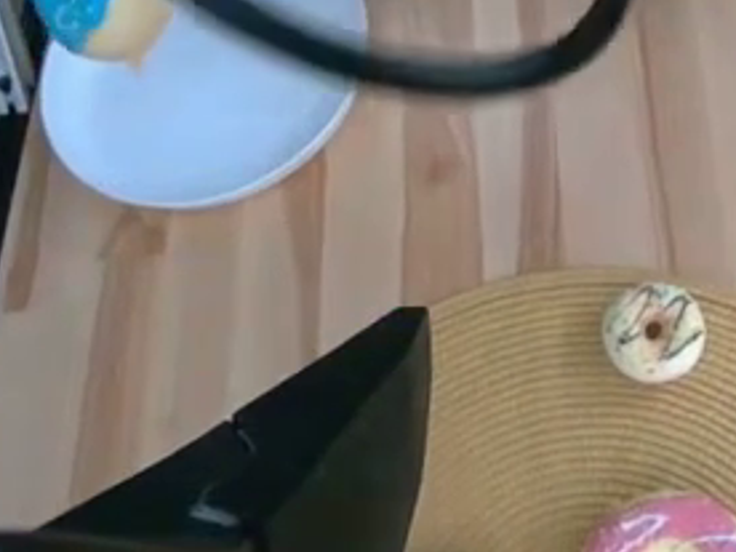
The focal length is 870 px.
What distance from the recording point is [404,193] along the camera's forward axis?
19.01 inches

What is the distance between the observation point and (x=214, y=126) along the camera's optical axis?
0.525 m

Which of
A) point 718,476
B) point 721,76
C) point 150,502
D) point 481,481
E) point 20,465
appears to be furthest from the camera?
point 20,465

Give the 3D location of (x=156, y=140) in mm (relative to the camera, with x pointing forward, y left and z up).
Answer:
(532, 118, 79)

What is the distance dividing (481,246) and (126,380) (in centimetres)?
19.5

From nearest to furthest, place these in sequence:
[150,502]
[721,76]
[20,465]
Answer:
[150,502] → [721,76] → [20,465]

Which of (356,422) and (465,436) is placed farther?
(465,436)

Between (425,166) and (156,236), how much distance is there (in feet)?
0.505

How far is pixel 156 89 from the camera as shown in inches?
21.46

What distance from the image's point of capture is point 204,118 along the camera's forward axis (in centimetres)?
53.0

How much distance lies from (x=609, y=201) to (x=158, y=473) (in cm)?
40.4

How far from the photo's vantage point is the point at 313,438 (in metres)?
0.075

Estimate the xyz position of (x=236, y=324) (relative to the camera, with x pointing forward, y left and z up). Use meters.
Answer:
(0.482, 0.066, -0.024)

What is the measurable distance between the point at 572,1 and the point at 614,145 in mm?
102

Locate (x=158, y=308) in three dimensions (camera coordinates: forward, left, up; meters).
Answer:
(0.499, 0.107, -0.016)

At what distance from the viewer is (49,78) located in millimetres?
545

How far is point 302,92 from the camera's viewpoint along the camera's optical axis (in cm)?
51.2

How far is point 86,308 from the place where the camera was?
51.1 cm

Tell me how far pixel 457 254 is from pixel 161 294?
161 mm

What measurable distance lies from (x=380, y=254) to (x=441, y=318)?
5.1cm

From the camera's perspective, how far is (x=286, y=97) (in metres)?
0.516

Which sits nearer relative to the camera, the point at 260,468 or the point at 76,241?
the point at 260,468

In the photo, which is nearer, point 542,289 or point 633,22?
point 542,289
